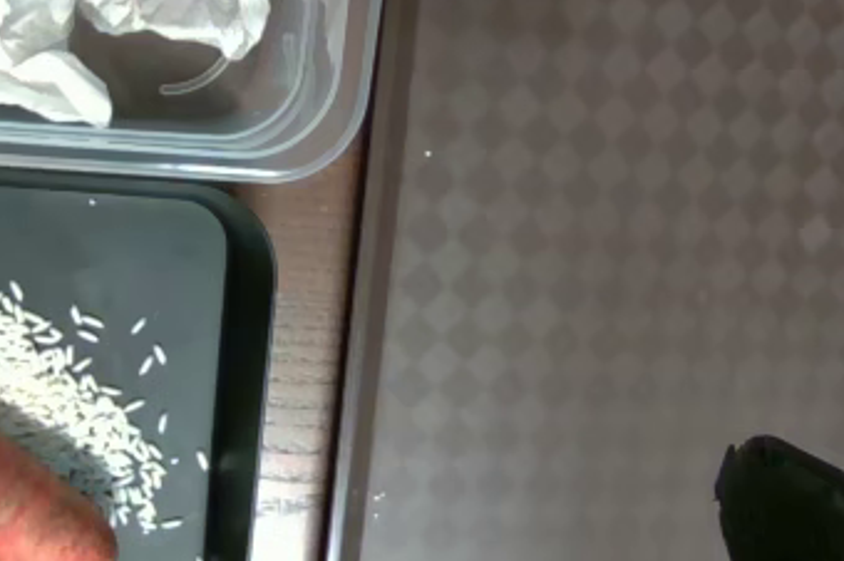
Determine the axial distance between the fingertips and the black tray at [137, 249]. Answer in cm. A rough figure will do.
15 cm
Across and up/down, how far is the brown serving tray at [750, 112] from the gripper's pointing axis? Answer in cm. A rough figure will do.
right 15 cm, down 3 cm
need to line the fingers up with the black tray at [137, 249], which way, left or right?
left
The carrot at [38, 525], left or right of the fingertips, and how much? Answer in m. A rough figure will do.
left 0.08 m
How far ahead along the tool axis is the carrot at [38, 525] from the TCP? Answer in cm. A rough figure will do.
9 cm
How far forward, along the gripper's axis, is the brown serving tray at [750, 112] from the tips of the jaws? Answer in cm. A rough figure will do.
20 cm
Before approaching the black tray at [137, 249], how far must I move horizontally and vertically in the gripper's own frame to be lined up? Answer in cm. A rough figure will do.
left 6 cm, down 5 cm
